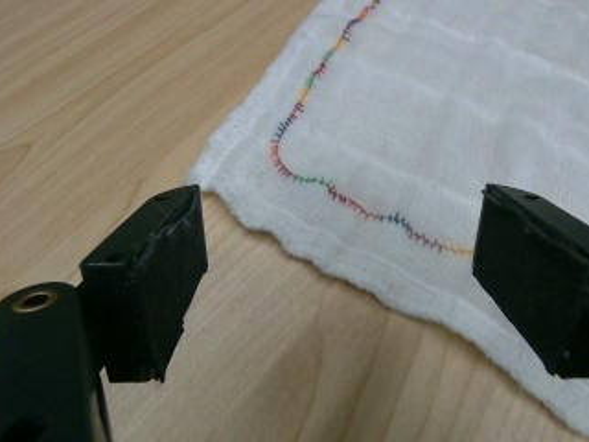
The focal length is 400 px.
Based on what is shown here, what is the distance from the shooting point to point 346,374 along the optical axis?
0.130 metres

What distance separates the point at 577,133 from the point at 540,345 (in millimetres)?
132

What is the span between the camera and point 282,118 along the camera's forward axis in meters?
0.188

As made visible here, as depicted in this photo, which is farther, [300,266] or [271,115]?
[271,115]

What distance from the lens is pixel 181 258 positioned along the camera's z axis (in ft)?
0.296

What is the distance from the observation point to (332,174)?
170 millimetres

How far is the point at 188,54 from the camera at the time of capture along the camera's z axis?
22.0 centimetres

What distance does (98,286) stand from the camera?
0.071 meters

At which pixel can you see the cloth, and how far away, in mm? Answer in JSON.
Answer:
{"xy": [497, 102], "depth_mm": 181}

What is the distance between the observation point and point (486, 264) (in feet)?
0.319

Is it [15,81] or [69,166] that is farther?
[15,81]

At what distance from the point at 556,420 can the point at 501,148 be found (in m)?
0.106

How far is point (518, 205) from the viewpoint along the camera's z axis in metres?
0.087

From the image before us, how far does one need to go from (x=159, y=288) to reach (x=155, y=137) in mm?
130

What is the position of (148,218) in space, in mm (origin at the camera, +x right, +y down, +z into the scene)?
(-31, -1, 88)

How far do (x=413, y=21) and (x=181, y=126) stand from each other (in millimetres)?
139

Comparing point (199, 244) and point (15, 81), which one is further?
point (15, 81)

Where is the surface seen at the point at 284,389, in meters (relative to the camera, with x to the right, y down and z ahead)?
(-0.003, 0.054, 0.129)
